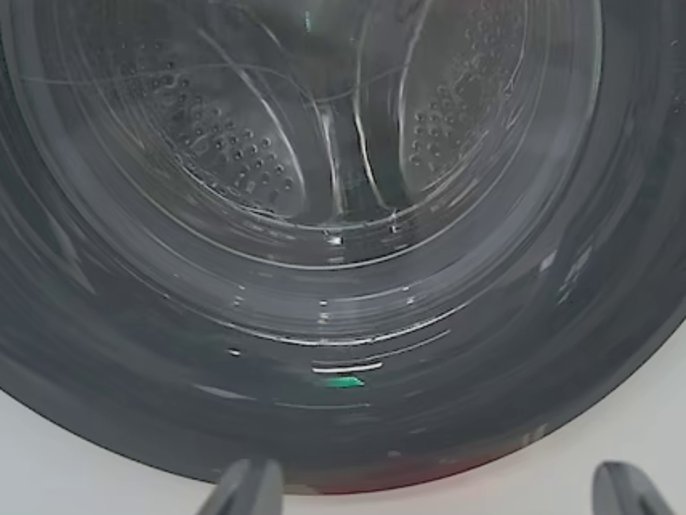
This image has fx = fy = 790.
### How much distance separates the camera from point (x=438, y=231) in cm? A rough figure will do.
around 47 cm

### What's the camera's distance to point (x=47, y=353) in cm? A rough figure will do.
around 43 cm

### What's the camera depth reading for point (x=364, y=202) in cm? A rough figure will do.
around 47 cm

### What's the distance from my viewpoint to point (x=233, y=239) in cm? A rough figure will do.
around 48 cm

